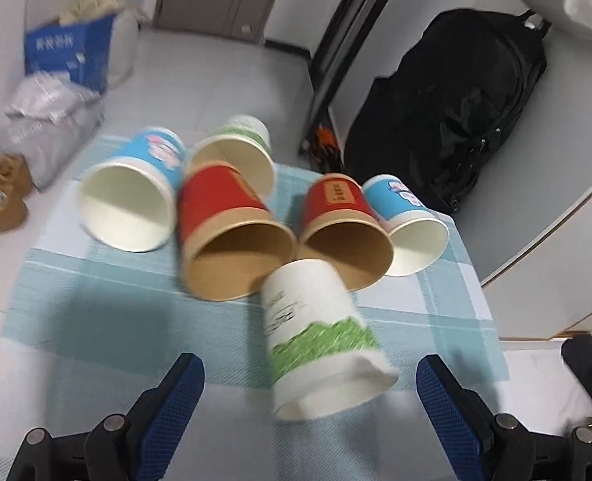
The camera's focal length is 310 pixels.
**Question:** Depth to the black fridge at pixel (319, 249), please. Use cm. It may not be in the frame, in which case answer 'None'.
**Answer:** None

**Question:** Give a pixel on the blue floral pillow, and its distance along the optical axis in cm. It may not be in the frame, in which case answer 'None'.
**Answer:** None

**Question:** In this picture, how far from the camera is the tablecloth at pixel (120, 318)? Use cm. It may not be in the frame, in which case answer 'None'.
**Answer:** About 16.5 centimetres

